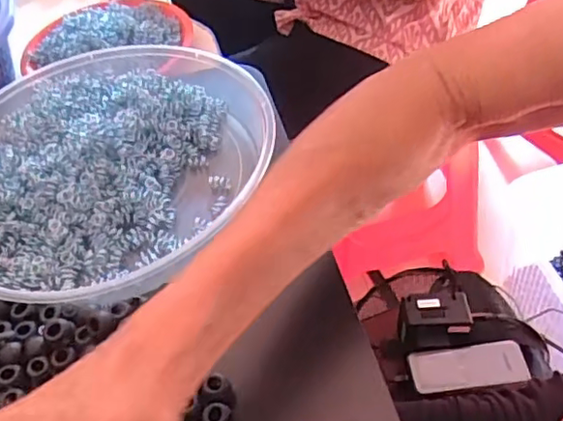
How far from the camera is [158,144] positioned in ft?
1.44

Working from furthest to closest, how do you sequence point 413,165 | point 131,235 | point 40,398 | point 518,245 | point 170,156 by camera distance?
point 518,245
point 170,156
point 131,235
point 413,165
point 40,398

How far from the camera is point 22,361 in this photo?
0.34 metres

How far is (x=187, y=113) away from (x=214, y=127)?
2.3 centimetres

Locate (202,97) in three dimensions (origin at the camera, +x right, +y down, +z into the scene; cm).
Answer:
(-6.2, -8.9, 47.5)

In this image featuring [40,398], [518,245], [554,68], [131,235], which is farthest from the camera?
[518,245]

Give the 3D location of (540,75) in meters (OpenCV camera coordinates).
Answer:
(0.122, -0.064, 0.286)

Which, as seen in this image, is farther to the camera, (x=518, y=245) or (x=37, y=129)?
(x=518, y=245)

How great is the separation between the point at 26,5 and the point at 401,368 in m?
0.73

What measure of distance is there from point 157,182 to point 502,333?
0.51 m

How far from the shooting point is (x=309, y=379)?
351 millimetres

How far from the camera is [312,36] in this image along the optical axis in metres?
0.85

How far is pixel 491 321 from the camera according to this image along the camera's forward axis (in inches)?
29.54

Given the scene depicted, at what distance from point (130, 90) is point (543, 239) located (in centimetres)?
106.4

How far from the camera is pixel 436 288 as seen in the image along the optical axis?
2.765 feet

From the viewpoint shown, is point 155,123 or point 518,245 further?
point 518,245

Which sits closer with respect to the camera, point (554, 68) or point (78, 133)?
point (554, 68)

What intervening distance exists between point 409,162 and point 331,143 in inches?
1.93

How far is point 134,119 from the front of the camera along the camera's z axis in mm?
433

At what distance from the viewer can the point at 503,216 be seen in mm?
1241

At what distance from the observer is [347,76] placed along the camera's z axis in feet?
2.75

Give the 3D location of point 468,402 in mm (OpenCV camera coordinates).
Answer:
(156, 160, 513)

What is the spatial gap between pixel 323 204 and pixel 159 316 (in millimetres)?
100
